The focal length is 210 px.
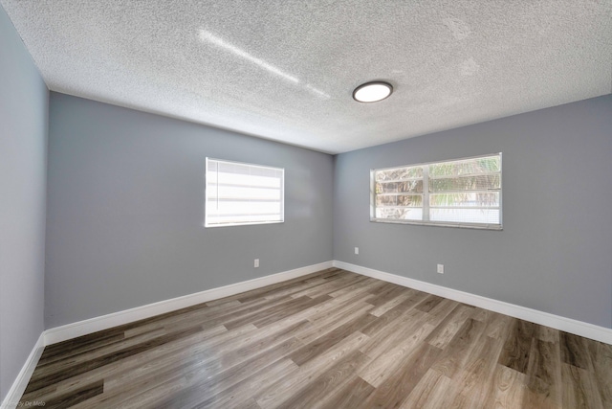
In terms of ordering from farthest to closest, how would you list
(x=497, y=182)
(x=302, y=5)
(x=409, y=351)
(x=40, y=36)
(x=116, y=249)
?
1. (x=497, y=182)
2. (x=116, y=249)
3. (x=409, y=351)
4. (x=40, y=36)
5. (x=302, y=5)

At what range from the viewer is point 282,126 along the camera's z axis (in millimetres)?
3031

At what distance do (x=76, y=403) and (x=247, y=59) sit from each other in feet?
8.68

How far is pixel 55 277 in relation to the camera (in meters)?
2.05

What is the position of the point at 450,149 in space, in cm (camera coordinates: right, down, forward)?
(209, -79, 308)

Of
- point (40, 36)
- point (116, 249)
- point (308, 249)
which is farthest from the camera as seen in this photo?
point (308, 249)

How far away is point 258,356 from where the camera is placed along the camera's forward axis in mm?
1864

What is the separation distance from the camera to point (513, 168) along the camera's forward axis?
103 inches

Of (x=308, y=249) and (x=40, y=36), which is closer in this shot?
(x=40, y=36)

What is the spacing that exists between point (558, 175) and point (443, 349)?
7.38 feet

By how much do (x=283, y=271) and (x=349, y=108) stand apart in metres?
2.79

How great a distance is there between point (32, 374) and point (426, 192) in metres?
4.62

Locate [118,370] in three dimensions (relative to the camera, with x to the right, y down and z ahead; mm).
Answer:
(-1496, 1317, 1702)

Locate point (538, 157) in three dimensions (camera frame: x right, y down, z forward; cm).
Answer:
(266, -54, 245)

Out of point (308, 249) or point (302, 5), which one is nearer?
point (302, 5)

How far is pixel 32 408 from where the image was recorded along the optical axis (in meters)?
1.37

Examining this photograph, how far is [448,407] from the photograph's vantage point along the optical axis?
4.60 ft

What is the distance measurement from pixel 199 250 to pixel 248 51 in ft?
7.92

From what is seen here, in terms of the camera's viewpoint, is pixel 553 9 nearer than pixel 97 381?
Yes

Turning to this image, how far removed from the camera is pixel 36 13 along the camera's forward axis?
1.24 metres

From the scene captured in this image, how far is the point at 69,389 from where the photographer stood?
59.6 inches

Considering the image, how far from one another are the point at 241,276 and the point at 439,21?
136 inches

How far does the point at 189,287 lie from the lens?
9.18ft
